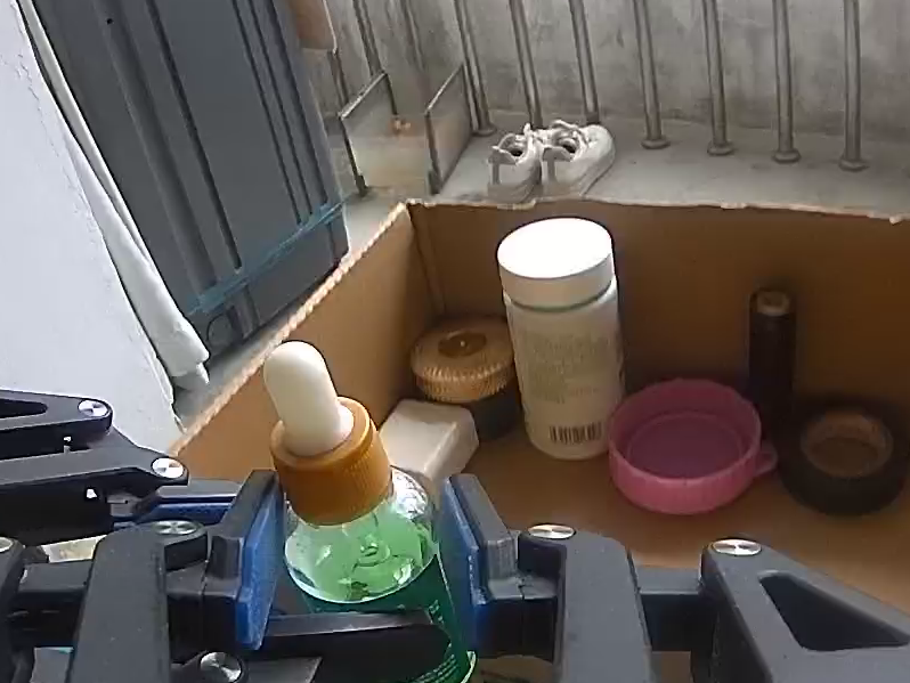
Reading the picture upward from its lower edge, which comes last, the white-capped bottle located at column 557, row 343 or the green dropper bottle located at column 356, row 512?
Answer: the white-capped bottle
To have a horizontal scan of the image reach the pink lid before the green dropper bottle located at column 356, row 512, should it begin at the right or left edge?
Answer: right
A robot must reject the incorrect claim about distance to the camera. Which does it reject: the green dropper bottle located at column 356, row 512 is nearer or the pale block located at column 428, row 440 is nearer?
Answer: the pale block is nearer
From the camera's view, which side of the black tape roll faces away from the pale block located at column 428, row 440, left or right, so a sideways reach there won't hit the pale block located at column 428, row 440?
Answer: right
On a slide of this picture viewed from its reverse side, which way from the pale block located at column 428, row 440 is the pink lid, right or left?
Answer: left
A rope from the camera is just long enough to reach the black tape roll. Would it reach the green dropper bottle located at column 356, row 512 too?
Answer: yes
